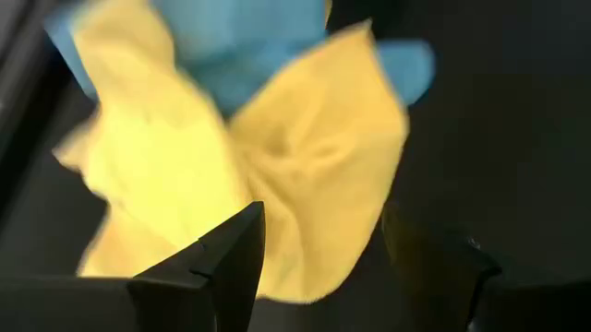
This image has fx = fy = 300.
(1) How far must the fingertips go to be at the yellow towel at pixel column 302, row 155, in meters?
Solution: 0.106 m.
